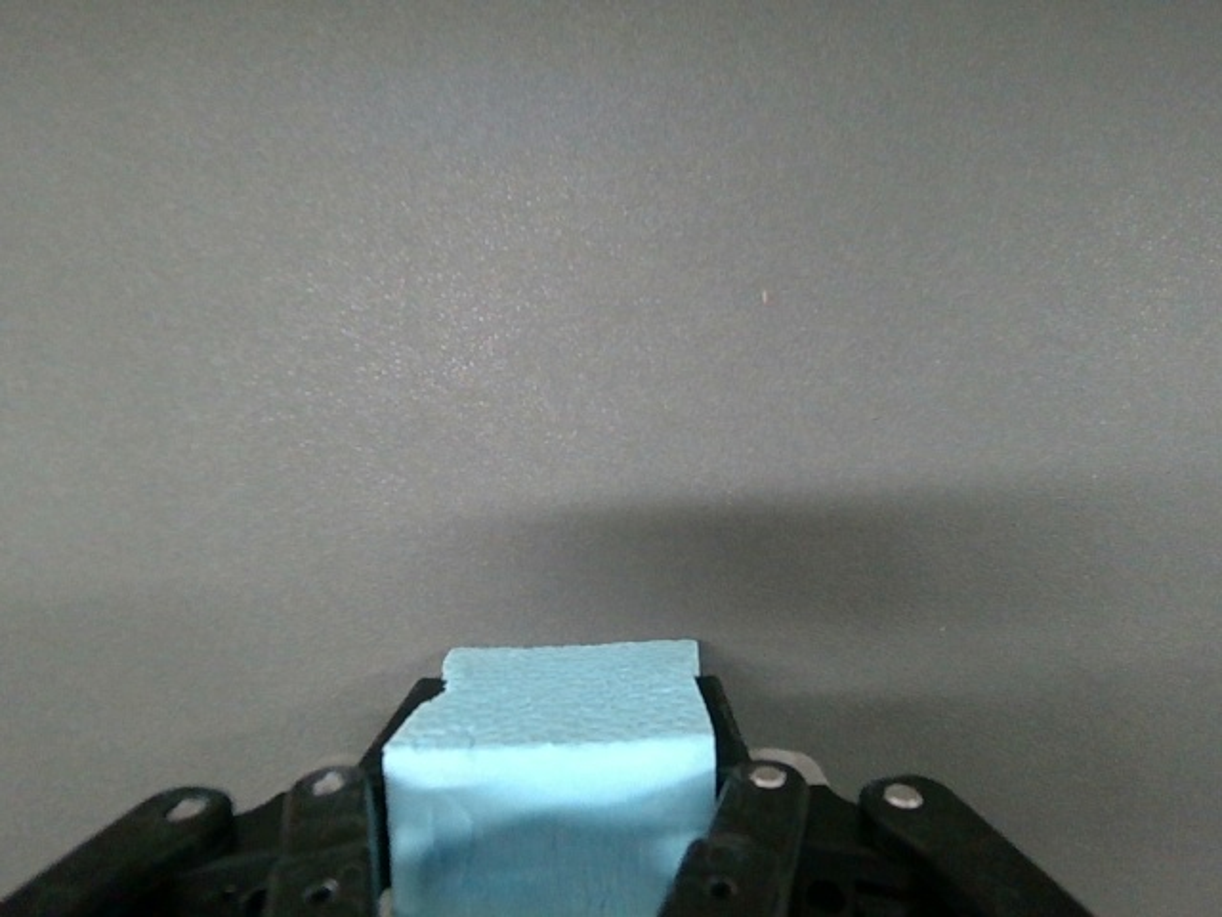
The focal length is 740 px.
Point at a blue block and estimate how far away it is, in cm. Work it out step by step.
Location: (554, 784)
Opposite edges: (386, 790), (714, 776)
Size in the image = √((714 - 386)² + (790 - 776)²) = 328 px
Actual size ≈ 5.2 cm
Depth = focal length × actual size / size in the image = 740 × 5.2 / 328 = 11.7 cm
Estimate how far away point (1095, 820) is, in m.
0.167
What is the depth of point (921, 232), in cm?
16.5
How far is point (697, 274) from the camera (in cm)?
16.7
